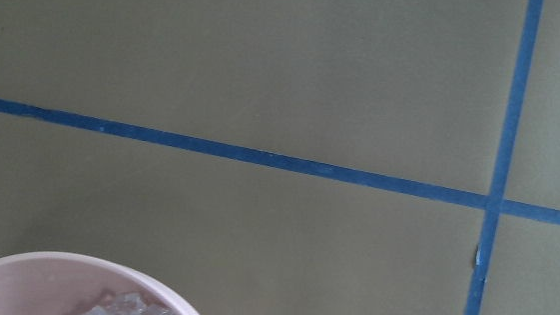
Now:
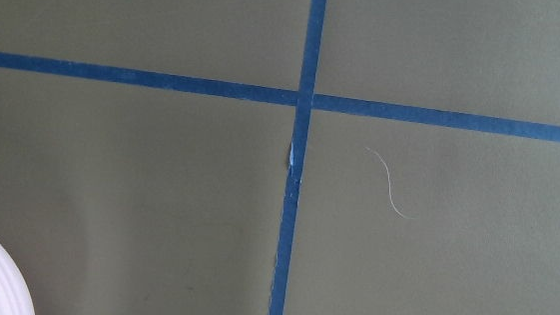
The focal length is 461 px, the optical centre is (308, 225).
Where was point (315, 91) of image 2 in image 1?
[505, 197]
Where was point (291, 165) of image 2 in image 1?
[477, 264]
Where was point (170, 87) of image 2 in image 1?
[365, 183]
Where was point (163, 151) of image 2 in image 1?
[352, 243]
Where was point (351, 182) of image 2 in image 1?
[535, 285]
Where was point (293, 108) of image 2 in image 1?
[483, 211]
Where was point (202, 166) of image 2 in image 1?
[389, 259]
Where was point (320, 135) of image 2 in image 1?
[507, 238]
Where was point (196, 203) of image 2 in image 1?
[380, 295]
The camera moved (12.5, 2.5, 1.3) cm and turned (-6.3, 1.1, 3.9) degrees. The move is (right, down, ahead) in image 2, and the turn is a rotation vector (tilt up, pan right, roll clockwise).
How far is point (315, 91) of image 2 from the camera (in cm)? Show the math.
Match in image 1: (505, 197)
Lens distortion: small
Without the rotation = (505, 197) rotated by (6.3, -1.1, -3.9) degrees = (493, 133)
Parallax in x = 493 - 315 = 178 px
Pixels from centre = 493 - 308 = 185 px
Depth = (focal length * move right - pixels from centre * move ahead) / parallax = (461 * 12.5 - 185 * 1.3) / 178 = (5762.5 - 240.5) / 178 = 5522 / 178 = 31.0 cm
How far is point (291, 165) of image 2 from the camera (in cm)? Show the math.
Match in image 1: (477, 264)
Lens distortion: small
Without the rotation = (477, 264) rotated by (6.3, -1.1, -3.9) degrees = (467, 202)
Parallax in x = 467 - 291 = 176 px
Pixels from centre = 467 - 308 = 159 px
Depth = (focal length * move right - pixels from centre * move ahead) / parallax = (461 * 12.5 - 159 * 1.3) / 176 = (5762.5 - 206.7) / 176 = 5555.8 / 176 = 31.6 cm
